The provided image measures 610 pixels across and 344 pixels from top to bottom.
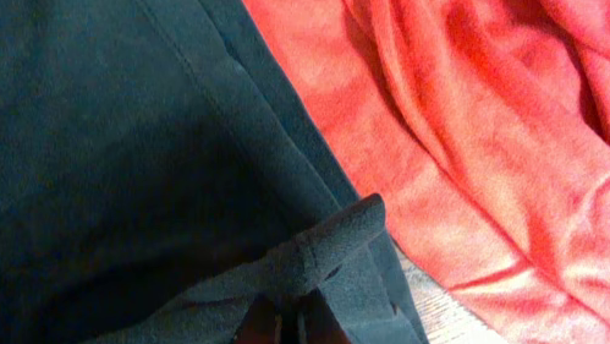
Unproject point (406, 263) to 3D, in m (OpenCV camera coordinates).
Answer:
(0.046, 0.042, 0.184)

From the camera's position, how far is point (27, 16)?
164 mm

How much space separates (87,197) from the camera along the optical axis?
0.565 feet

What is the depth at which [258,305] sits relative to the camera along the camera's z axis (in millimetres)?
79

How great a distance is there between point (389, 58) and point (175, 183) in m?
0.10

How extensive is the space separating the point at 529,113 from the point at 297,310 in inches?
5.13

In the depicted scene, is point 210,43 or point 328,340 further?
point 210,43

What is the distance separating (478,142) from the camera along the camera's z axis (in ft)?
0.52

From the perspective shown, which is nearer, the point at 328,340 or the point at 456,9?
the point at 328,340

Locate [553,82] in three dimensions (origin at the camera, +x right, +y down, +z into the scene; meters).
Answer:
(0.103, -0.037, 0.166)

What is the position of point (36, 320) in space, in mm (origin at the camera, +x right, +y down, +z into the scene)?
(-119, 66, 172)

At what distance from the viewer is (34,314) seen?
172mm

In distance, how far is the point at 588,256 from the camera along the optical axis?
15.5 centimetres

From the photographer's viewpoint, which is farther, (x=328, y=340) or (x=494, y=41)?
(x=494, y=41)

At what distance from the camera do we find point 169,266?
0.558 feet

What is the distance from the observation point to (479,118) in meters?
0.16

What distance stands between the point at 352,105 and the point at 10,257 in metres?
0.17

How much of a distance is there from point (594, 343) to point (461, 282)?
5.6cm

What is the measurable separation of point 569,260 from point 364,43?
0.11m

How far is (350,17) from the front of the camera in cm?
16.6
